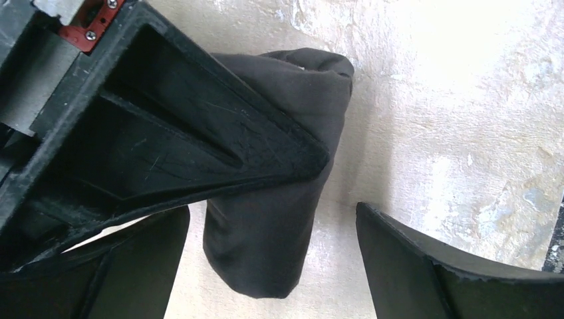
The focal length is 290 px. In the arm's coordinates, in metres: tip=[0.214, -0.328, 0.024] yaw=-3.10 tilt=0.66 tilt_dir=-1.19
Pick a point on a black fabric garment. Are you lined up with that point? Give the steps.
Black fabric garment: pixel (259, 222)
Spot straight below the gripper: (271, 208)
Error right in the picture ≈ 0.005 m (measured in the arm's xy plane; from this camera angle, the point appears left of the landing spot)
Error up in the picture ≈ 0.007 m (measured in the arm's xy plane; from this camera angle, the point appears below the landing spot)
Picture right, in the arm's axes = (cos(yaw), sin(yaw)) = (cos(-3.10), sin(-3.10)) = (-0.999, -0.042)
Picture up, in the arm's axes = (-sin(yaw), cos(yaw)) = (0.042, -0.999)
Move = error right × picture right + error up × picture up = 0.005 × (-0.999, -0.042) + 0.007 × (0.042, -0.999) = (-0.005, -0.007) m
New position = tip + move = (0.214, -0.328) + (-0.005, -0.007) = (0.209, -0.335) m
Length of the move = √((-0.005)² + (-0.007)²) = 0.009 m
Lined up (within 0.02 m)? 0.009 < 0.02, so yes
